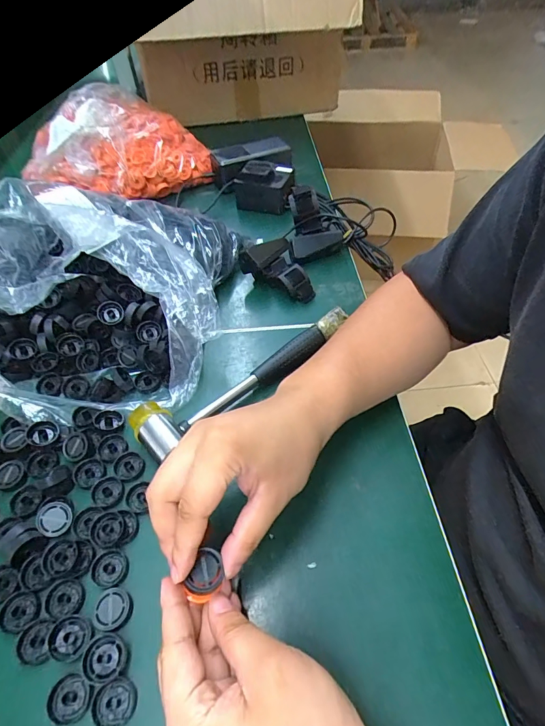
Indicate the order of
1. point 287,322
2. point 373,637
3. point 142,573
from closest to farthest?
1. point 373,637
2. point 142,573
3. point 287,322

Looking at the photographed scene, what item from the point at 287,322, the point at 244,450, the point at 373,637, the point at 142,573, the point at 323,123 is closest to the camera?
the point at 244,450

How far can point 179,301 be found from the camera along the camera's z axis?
380 millimetres

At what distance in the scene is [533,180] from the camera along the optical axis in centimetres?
25.3

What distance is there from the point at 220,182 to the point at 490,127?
4.181ft

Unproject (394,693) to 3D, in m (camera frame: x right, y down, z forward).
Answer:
(0.076, 0.206, 0.240)

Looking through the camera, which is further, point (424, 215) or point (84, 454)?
point (424, 215)

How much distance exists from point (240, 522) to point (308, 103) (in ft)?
2.954

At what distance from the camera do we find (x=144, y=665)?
0.845 ft

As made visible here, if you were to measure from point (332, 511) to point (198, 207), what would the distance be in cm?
49.6

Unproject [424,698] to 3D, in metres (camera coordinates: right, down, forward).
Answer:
(0.094, 0.207, 0.237)

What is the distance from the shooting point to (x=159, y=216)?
19.16 inches

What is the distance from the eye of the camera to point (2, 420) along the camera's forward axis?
36.8cm

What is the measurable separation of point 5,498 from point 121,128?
1.852 feet

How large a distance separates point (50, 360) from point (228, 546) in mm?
289

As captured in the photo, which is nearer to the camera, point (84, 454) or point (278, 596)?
point (278, 596)

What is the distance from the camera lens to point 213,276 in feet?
1.519

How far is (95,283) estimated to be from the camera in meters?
0.435

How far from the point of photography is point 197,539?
0.721ft

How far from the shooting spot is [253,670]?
0.186 m

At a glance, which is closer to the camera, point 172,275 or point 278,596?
point 278,596

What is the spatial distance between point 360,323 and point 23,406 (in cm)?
32.2

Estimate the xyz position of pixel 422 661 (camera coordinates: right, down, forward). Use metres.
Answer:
(0.097, 0.195, 0.251)
